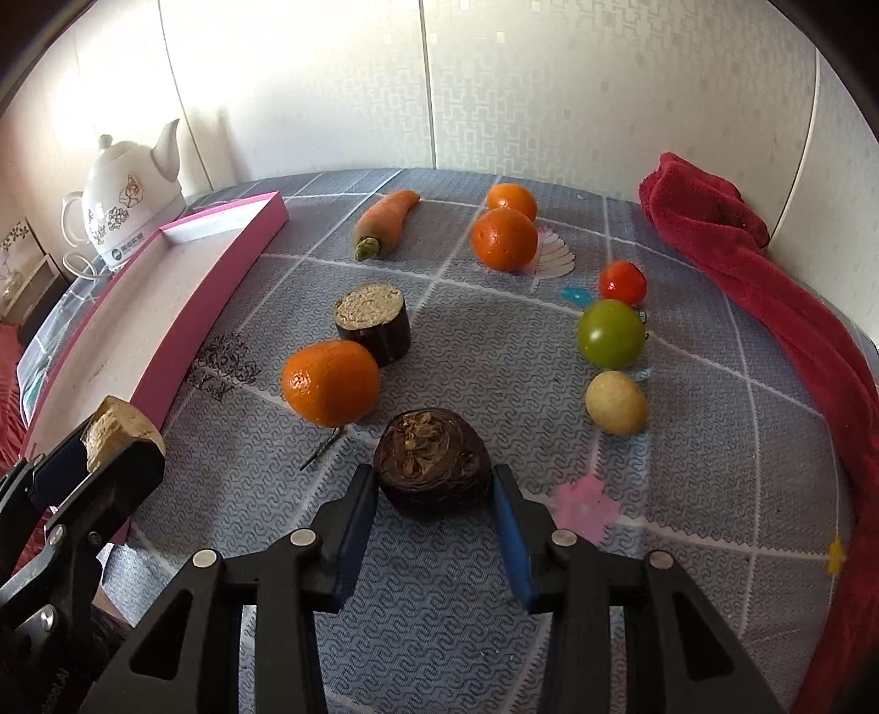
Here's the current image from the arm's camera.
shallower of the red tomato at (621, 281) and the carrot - the red tomato
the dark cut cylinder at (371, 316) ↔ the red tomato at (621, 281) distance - 5 inches
